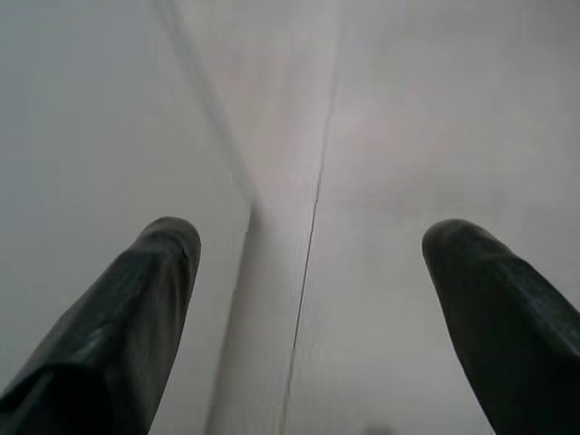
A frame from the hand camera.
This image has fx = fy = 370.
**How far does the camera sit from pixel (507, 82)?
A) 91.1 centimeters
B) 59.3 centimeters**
A

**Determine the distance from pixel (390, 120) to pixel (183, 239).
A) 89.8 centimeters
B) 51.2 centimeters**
A

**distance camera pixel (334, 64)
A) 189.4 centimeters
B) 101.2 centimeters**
B

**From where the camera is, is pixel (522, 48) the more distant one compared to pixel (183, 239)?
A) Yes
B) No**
A

